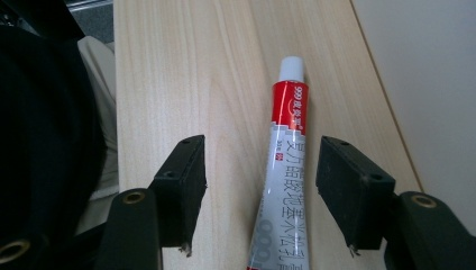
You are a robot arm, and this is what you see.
Which is nearer in depth, the white ribbed cap near column 291, row 73 or the tube near column 278, row 250?
Pretty sure it's the tube.
Set the gripper width for the white ribbed cap near column 291, row 73: how wide is it?
0.013 m or so.
